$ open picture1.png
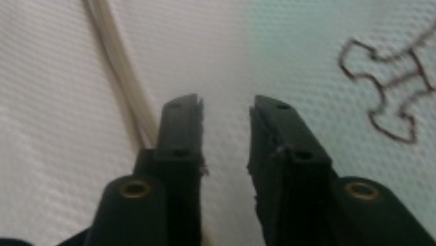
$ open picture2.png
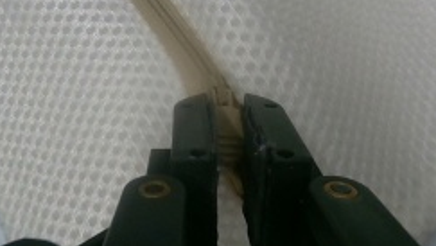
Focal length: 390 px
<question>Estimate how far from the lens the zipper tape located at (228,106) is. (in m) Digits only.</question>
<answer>0.108</answer>
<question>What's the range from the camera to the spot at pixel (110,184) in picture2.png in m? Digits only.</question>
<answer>0.103</answer>
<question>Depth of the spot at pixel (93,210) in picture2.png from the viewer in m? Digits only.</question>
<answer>0.102</answer>
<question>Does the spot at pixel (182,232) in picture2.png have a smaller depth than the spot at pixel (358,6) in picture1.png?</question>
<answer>Yes.</answer>
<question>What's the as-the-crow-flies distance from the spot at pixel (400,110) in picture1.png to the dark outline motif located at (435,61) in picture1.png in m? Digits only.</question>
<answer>0.029</answer>
